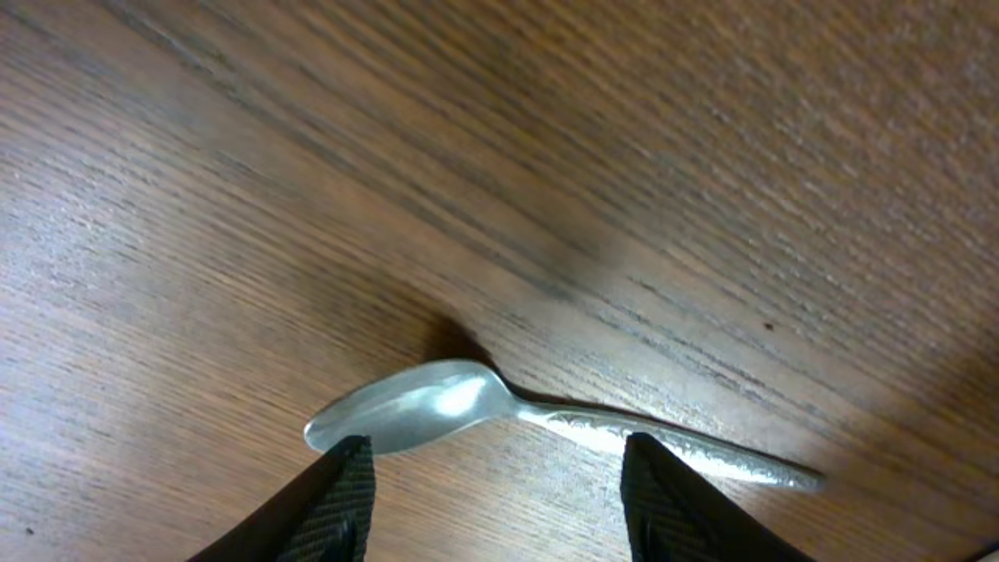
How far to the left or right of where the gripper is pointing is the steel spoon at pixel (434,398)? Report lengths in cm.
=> 1.5 left
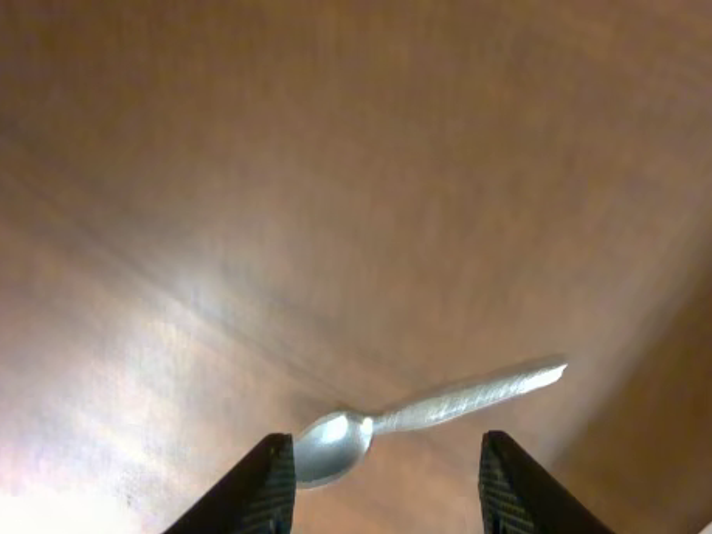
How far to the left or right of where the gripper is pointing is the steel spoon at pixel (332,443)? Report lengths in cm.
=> 2.8 left
